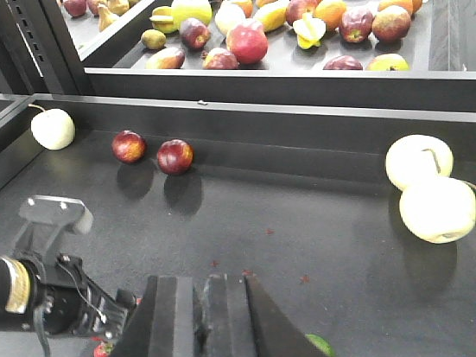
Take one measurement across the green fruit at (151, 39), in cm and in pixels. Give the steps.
Physical span ≈ 6.9 cm
Edges: (141, 39), (165, 39)
Apparent span = 165 - 141 = 24 px
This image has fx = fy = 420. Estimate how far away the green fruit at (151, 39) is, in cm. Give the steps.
Distance from the camera = focal length · physical span / apparent span = 420 · 6.9 / 24 = 120.8 cm
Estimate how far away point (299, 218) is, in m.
0.629
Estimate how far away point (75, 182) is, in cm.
80.6
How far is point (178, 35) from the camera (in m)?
1.243
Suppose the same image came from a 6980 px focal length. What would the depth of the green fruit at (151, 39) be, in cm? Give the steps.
Distance from the camera = focal length · physical span / apparent span = 6980 · 6.9 / 24 = 2006.8 cm
